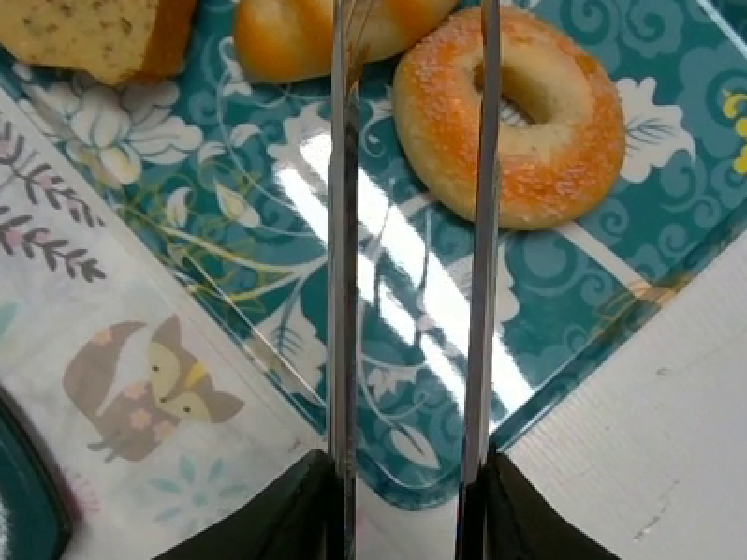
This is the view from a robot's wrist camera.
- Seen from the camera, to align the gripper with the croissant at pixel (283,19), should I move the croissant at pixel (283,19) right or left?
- Right
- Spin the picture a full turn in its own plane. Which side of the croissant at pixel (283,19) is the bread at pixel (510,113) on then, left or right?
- Right
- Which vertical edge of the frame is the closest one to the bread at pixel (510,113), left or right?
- Right
